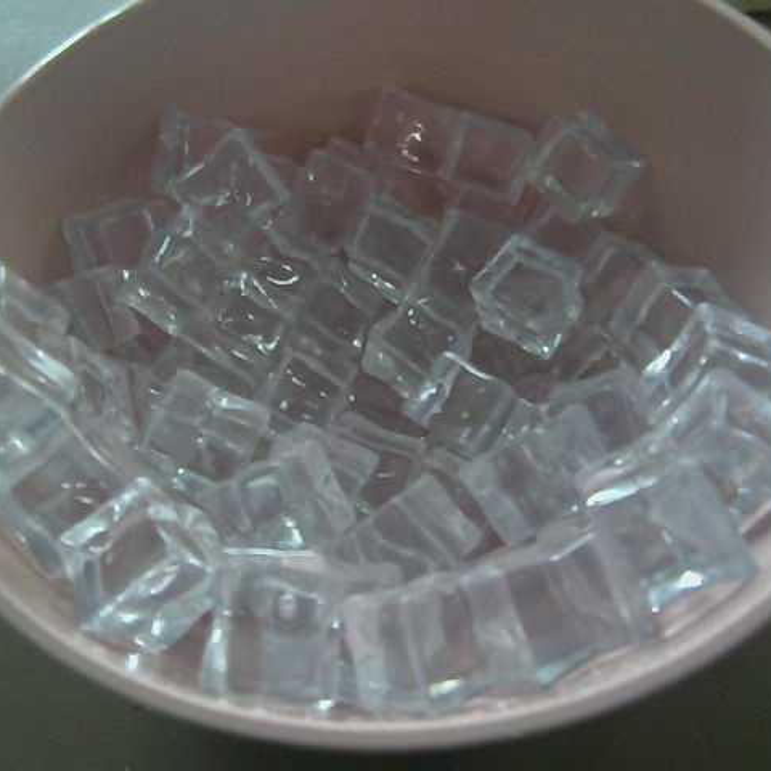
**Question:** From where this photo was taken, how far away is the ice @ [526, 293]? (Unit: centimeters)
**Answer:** 19.3 cm

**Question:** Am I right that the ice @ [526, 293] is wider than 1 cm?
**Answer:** yes

